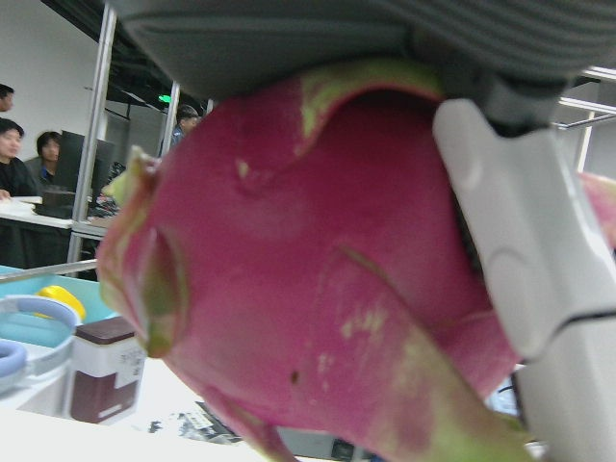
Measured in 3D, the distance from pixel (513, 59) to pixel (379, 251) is 0.039 meters.
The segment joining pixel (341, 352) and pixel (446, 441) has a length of 0.024 meters.
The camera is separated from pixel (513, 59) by 0.068 meters.
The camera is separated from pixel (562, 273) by 0.067 meters.
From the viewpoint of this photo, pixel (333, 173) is 0.088 meters away.
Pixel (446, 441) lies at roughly 0.079 meters from the camera.
